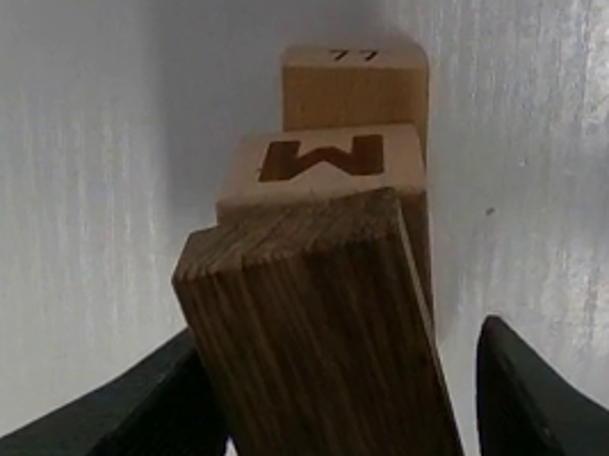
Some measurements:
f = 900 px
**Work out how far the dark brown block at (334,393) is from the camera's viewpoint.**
118 millimeters.

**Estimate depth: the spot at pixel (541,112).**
163 millimeters.

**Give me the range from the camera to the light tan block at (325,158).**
140 millimeters.

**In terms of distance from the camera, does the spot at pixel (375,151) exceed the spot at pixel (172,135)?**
No.

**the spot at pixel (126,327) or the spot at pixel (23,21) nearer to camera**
The spot at pixel (23,21).

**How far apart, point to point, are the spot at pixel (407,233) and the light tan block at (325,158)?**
26 millimeters.

